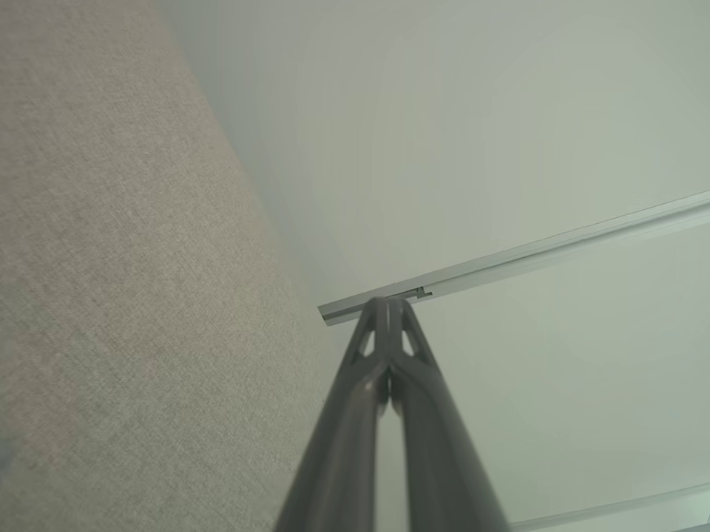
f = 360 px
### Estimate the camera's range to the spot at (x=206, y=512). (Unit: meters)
0.197 meters

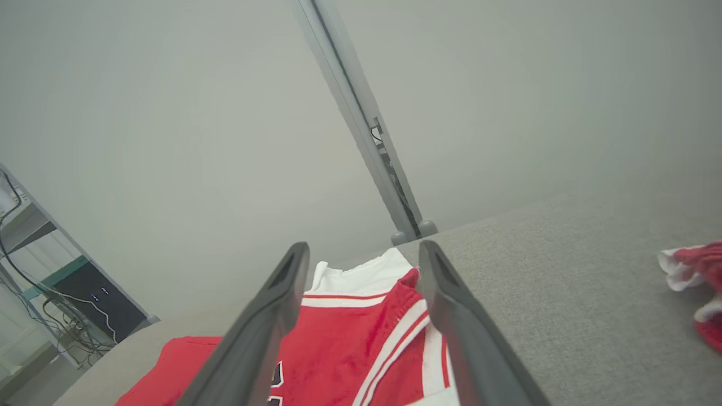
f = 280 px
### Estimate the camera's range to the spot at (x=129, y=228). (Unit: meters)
0.821 meters

